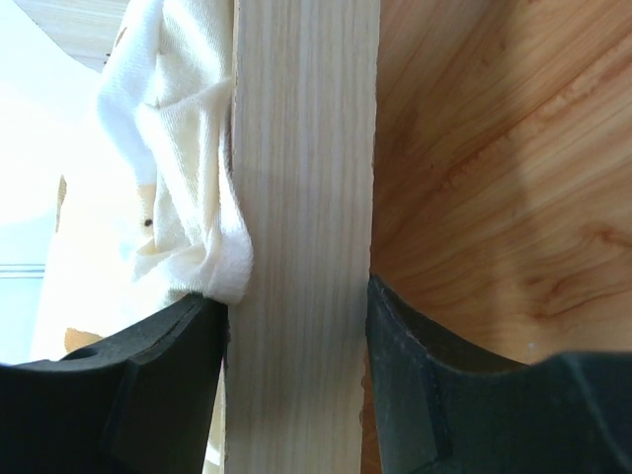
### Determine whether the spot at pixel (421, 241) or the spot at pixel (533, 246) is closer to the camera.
The spot at pixel (533, 246)

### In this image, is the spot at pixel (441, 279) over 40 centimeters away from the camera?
No

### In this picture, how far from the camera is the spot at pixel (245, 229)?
About 11 centimeters

